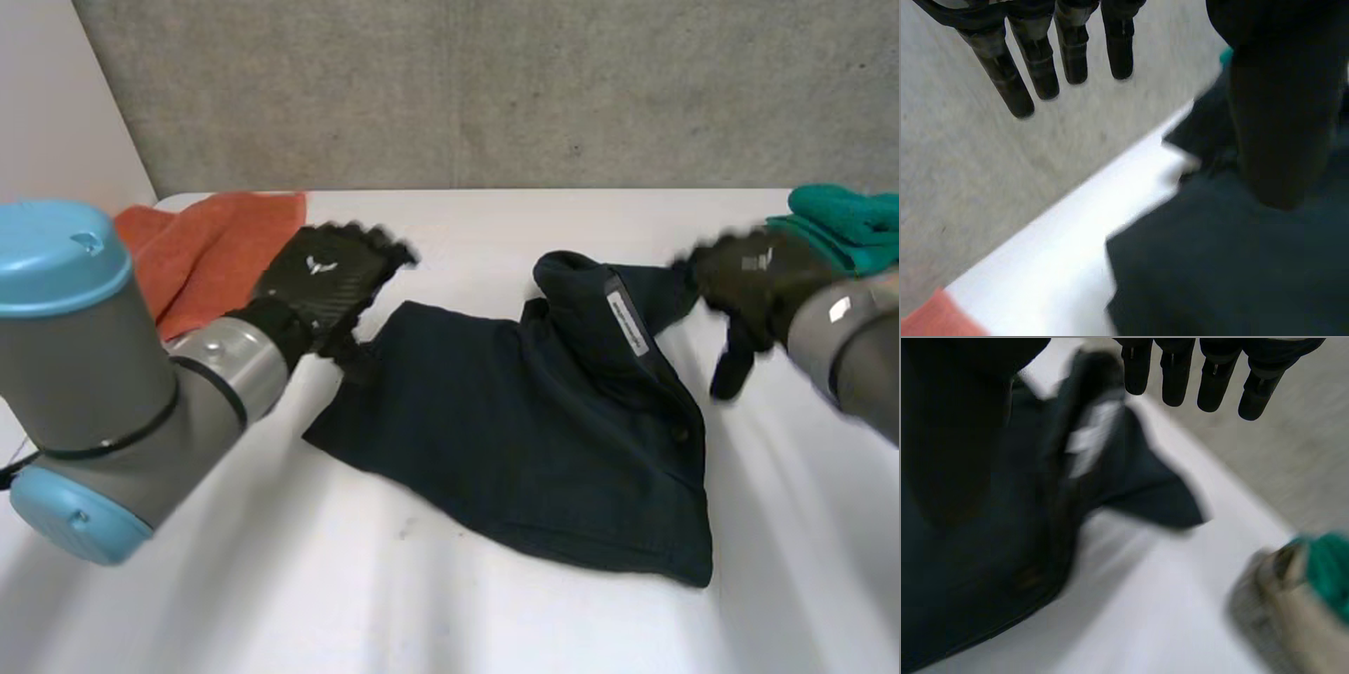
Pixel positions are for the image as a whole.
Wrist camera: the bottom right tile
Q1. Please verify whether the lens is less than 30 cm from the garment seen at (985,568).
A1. Yes

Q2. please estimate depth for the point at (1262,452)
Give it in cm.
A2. Roughly 61.5 cm.

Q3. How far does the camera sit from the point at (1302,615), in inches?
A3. 11.0 in.

